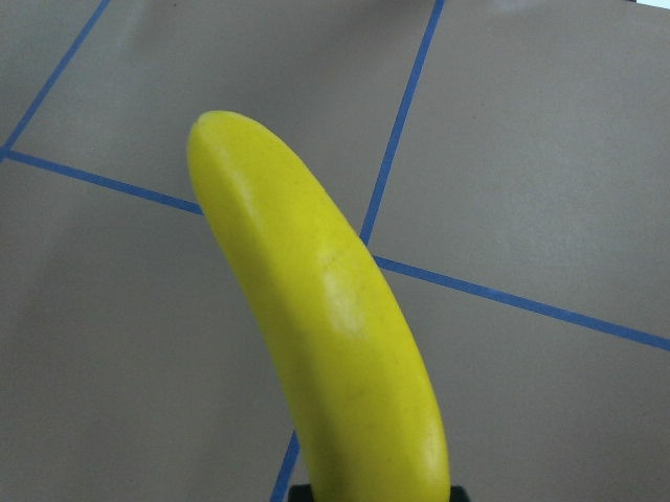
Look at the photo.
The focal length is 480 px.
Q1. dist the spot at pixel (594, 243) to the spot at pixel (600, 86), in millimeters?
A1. Somewhere around 188 millimeters.

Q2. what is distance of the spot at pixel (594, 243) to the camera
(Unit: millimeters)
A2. Somewhere near 451 millimeters.

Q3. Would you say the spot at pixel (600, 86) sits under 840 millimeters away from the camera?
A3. Yes

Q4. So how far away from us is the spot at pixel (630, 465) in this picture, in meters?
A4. Roughly 0.379 meters from the viewpoint.

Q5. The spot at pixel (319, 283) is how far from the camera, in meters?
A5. Somewhere near 0.140 meters.

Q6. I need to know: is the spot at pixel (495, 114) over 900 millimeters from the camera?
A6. No

